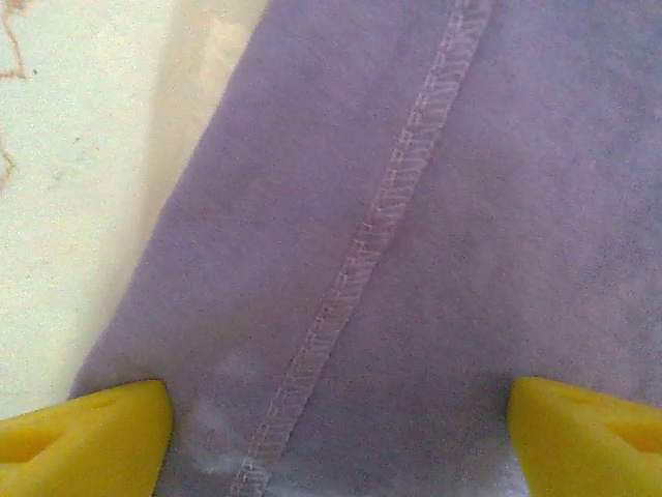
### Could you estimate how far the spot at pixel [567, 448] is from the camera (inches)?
roughly 2.8 inches

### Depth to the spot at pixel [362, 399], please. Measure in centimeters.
roughly 9.2 centimeters

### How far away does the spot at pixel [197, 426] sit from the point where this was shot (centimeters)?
roughly 9.0 centimeters

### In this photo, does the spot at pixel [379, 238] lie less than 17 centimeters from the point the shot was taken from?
yep

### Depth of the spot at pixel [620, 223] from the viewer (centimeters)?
roughly 8.9 centimeters

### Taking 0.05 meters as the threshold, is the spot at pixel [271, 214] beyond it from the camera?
yep

